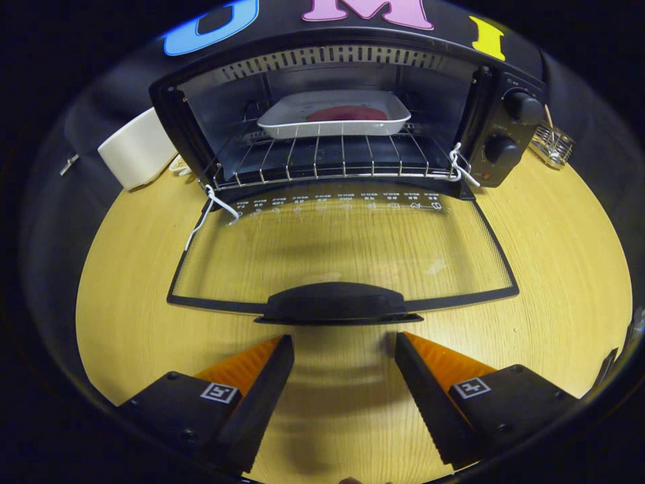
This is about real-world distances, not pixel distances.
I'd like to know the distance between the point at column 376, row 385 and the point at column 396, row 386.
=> 1.5 centimeters
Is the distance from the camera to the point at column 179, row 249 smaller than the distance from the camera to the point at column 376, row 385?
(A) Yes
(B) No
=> B
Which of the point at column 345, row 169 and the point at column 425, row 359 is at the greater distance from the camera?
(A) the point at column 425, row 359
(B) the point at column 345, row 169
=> B
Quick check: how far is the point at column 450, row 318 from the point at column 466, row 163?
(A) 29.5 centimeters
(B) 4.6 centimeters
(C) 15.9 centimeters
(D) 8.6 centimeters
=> C
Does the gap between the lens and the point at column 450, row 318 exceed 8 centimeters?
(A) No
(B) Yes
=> B
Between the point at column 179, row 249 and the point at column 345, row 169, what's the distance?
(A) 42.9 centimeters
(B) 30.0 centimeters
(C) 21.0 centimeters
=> C
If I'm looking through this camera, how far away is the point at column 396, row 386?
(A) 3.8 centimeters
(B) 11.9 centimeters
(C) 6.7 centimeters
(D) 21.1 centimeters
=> B
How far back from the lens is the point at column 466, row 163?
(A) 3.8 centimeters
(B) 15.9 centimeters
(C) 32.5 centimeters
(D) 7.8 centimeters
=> B
